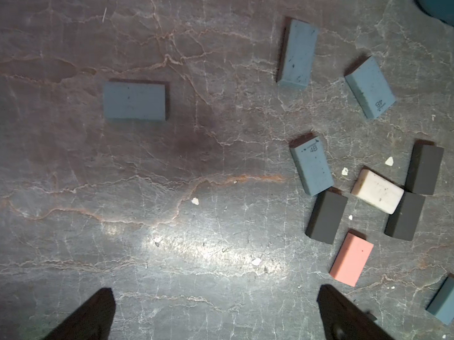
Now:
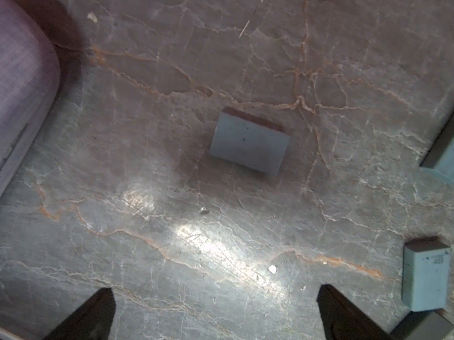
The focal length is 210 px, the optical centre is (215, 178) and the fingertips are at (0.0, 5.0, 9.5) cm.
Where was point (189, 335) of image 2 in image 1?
[145, 284]
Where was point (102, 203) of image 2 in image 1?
[31, 191]
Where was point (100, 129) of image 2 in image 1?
[10, 127]
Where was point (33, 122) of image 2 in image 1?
out of view
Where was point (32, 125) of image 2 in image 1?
out of view
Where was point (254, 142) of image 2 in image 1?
[138, 98]
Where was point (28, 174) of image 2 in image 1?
out of view
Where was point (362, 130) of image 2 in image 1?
[223, 67]
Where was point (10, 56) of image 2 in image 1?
out of view
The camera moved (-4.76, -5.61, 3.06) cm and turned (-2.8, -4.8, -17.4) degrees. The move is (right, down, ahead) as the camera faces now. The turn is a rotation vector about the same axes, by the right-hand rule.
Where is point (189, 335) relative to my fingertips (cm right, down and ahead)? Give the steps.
Same point in image 1: (145, 284)
Lens distortion: small
Corrected for the turn = (145, 284) rotated by (2.8, 4.8, 17.4) degrees = (140, 247)
Disparity in y = 247 - 335 = -88 px
Pixels from centre = 247 - 178 = 69 px
Depth = (focal length * move down - pixels from centre * move ahead) / disparity = (210 * (-5.61) - 69 * 3.06) / (-88) = (-1178.1 - 211.14) / (-88) = -1389.24 / (-88) = 15.8 cm
Right of the camera: about -2.0 cm
Down from the camera: about 11.1 cm
Offset = (right, down, depth) - fingertips = (-2.0, 11.1, 15.8) - (0.0, 5.0, 9.5) = (-2.0, 6.1, 6.3) cm
Between the fingers? no
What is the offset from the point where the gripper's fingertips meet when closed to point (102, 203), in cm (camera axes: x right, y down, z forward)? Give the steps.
Same point in image 1: (31, 191)
Lens distortion: small
Corrected for the turn = (31, 191) rotated by (2.8, 4.8, 17.4) degrees = (65, 131)
Disparity in y = 131 - 203 = -72 px
Pixels from centre = 131 - 178 = -47 px
Depth = (focal length * move down - pixels from centre * move ahead) / disparity = (210 * (-5.61) - (-47) * 3.06) / (-72) = (-1178.1 - (-143.82)) / (-72) = -1034.28 / (-72) = 14.4 cm
Right of the camera = (x - centre x) * depth / focal length = (102 - 215) * 14.4 / 210 = -7.7 cm
Down from the camera = (y - centre y) * depth / focal length = (203 - 178) * 14.4 / 210 = 1.7 cm
Offset = (right, down, depth) - fingertips = (-7.7, 1.7, 14.4) - (0.0, 5.0, 9.5) = (-7.7, -3.3, 4.9) cm
Between the fingers? no
